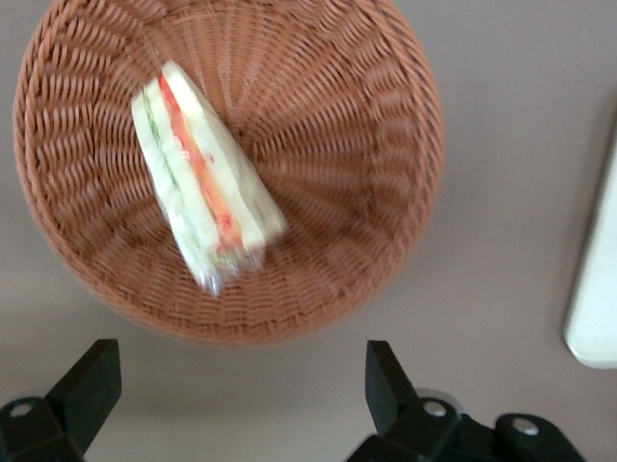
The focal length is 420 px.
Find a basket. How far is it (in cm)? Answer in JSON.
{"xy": [309, 63], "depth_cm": 30.6}
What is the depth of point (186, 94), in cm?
26.9
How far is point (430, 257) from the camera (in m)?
0.371
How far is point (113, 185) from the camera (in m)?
0.336
